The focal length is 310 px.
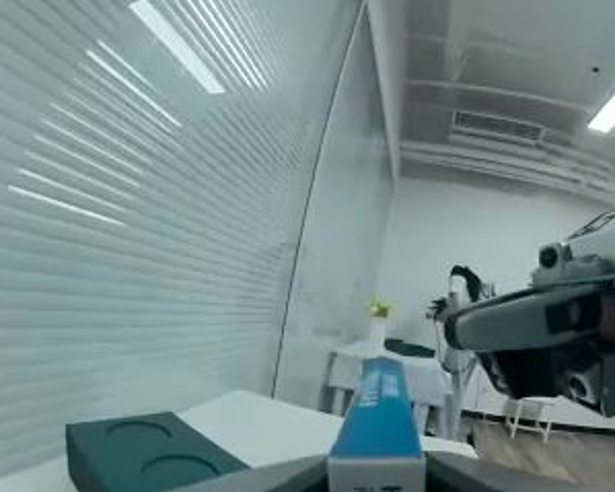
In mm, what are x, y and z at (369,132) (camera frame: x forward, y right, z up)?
(1832, 348, 688)

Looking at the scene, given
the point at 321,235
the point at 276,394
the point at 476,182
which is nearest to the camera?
the point at 276,394

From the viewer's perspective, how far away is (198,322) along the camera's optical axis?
64.0 centimetres

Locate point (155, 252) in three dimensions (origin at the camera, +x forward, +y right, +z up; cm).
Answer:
(52.6, -25.8, -0.5)

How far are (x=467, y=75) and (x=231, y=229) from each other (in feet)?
10.020

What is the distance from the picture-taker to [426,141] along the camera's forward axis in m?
3.121

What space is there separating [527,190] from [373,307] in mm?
2664

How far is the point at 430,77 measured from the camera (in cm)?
279.4

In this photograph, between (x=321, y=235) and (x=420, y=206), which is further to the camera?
(x=420, y=206)

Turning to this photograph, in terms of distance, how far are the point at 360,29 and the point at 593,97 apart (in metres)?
2.653

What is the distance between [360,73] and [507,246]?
252.0 cm

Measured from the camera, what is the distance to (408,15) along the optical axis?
2.243 m

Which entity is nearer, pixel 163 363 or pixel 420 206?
pixel 163 363

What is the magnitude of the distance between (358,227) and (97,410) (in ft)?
5.597

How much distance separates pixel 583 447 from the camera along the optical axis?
1.868 meters

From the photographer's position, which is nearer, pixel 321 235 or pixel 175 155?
pixel 175 155

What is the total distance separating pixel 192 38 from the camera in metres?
0.513

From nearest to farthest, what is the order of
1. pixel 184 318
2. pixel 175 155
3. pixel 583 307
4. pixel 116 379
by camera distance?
pixel 583 307 → pixel 116 379 → pixel 175 155 → pixel 184 318

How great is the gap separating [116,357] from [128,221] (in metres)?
0.208

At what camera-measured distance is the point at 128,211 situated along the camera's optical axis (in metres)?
0.467

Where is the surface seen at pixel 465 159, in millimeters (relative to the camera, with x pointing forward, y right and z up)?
(3016, 1627, 977)

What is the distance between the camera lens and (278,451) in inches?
19.52

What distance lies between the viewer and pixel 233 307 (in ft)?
2.495
